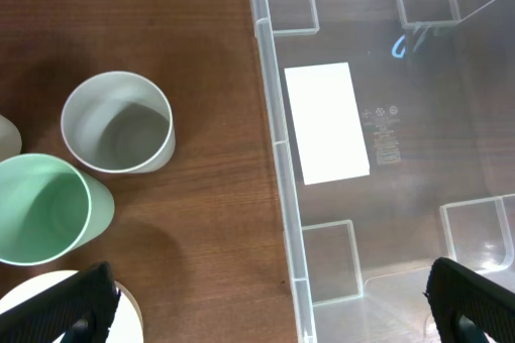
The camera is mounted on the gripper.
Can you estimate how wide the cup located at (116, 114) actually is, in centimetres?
9.5 centimetres
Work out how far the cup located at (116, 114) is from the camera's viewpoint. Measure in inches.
11.7 inches
